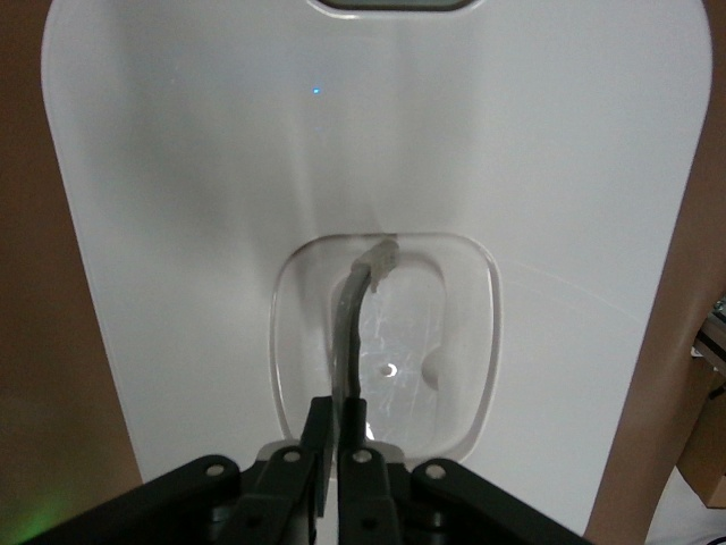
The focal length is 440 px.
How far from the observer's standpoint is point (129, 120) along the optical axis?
275mm

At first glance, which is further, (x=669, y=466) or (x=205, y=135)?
(x=669, y=466)

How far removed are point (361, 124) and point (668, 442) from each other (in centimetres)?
55.5

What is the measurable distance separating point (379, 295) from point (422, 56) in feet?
0.509

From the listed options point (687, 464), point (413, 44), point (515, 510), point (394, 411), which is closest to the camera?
point (515, 510)

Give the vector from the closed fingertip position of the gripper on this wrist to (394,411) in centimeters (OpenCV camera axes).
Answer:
(3.1, 4.0, 17.0)

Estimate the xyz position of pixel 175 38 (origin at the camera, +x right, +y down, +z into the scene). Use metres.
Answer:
(-0.110, -0.137, 0.250)

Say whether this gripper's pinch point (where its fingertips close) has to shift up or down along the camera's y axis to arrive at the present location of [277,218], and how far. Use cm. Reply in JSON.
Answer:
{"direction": "up", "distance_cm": 10.3}

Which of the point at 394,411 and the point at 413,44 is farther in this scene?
the point at 394,411

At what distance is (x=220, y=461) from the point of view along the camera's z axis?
0.113 m

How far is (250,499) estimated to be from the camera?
9.5cm

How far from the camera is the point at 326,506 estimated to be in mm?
330

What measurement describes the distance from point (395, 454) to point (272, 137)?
21.5 centimetres

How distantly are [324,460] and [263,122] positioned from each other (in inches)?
8.36

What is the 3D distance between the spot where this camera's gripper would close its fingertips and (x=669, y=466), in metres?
0.596

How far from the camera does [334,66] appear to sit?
0.259 meters

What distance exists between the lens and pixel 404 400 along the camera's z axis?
1.100ft

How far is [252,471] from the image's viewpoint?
0.120 meters

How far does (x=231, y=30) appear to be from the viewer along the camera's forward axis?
0.247 meters

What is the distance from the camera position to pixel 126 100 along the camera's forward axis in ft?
0.881

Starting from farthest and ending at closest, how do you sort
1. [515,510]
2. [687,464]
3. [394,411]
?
[687,464], [394,411], [515,510]

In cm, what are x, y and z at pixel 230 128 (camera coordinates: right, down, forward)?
(-8.5, -9.3, 27.5)

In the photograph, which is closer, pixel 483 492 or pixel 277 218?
pixel 483 492

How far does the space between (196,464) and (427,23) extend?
254mm

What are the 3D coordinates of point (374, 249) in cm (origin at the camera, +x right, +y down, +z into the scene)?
(0.6, -1.9, 30.2)

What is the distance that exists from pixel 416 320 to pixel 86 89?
262 millimetres

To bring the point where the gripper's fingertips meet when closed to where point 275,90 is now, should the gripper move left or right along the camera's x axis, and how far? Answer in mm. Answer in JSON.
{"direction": "left", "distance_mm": 45}
